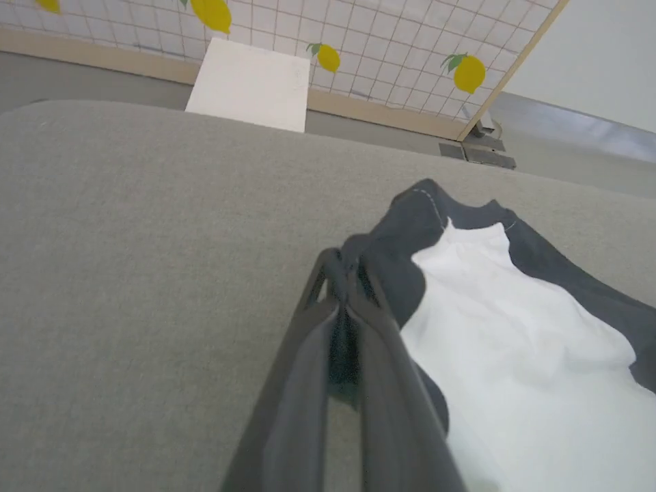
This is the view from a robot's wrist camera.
Input: Roughly how much farther back than point [132, 360] is the lemon-print wall at [385, 34]?
1. 12 centimetres
2. 97 centimetres
3. 24 centimetres
4. 48 centimetres
Output: 4. 48 centimetres
Input: If you measured from the camera, would point [497, 130] or point [487, 90] be closer?
1. point [487, 90]
2. point [497, 130]
Output: 1. point [487, 90]
Input: Find the distance between point [607, 458] and the camera.
1. 23 centimetres
2. 14 centimetres
Output: 1. 23 centimetres
Input: Please determine how far apart point [497, 130] and the lemon-print wall at [385, 34] are.
1. 116 centimetres
2. 55 centimetres
Output: 2. 55 centimetres
Input: Tell which is farther away: point [24, 93] or point [33, 406].
1. point [33, 406]
2. point [24, 93]
Output: 2. point [24, 93]
Input: Find the depth of point [562, 439].
1. 22 centimetres
2. 48 centimetres
Output: 1. 22 centimetres
Input: what's the real distance point [607, 458] to point [562, 439]
1. 13 centimetres
2. 8 centimetres
3. 4 centimetres
Output: 3. 4 centimetres
